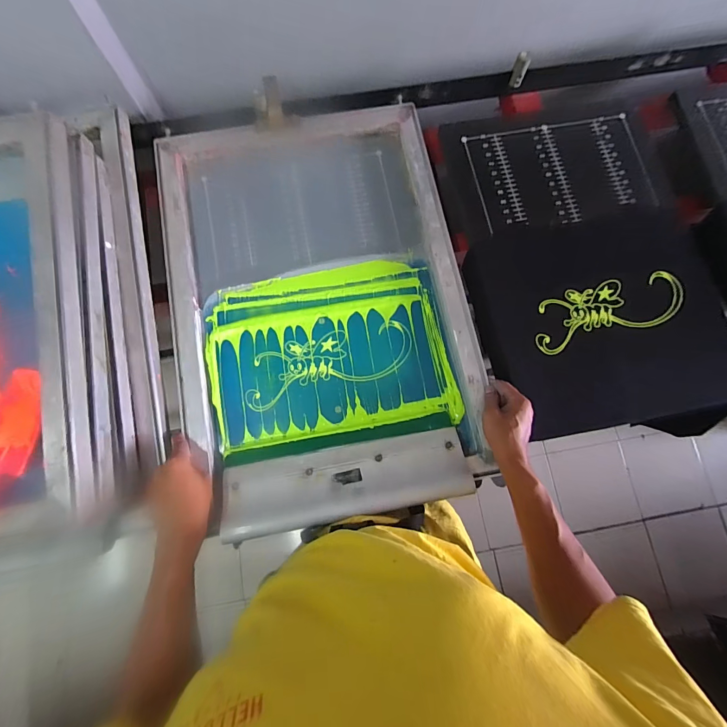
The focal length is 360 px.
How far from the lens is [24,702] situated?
3.734 feet

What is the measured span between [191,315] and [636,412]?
93.0 centimetres

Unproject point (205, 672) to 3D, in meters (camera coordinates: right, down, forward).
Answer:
(-0.117, 0.229, 0.265)

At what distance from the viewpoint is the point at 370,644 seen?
0.257m

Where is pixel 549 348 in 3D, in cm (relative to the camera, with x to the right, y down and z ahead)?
(30.7, -2.4, 59.2)

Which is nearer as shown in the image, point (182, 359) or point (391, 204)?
point (182, 359)

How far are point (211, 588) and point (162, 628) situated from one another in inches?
39.95

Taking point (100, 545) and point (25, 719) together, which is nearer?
point (100, 545)

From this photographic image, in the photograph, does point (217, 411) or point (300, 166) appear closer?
point (217, 411)

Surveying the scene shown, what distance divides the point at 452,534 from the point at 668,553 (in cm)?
127.2

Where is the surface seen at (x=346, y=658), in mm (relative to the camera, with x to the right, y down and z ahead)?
(-12, 206, 250)

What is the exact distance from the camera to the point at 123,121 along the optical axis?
0.581 metres

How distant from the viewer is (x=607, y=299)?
609 millimetres

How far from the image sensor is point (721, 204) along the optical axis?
647 millimetres

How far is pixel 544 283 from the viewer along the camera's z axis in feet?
1.973

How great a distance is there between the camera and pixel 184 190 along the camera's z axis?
61.5cm

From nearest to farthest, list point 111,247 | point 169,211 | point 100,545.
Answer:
point 100,545
point 111,247
point 169,211

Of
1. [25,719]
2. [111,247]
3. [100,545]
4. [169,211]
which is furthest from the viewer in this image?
[25,719]

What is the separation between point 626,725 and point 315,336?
511 millimetres

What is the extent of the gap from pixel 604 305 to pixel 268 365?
0.571m

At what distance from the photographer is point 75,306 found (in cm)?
44.2

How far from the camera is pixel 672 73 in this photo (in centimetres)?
71.1

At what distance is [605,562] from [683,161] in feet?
4.493
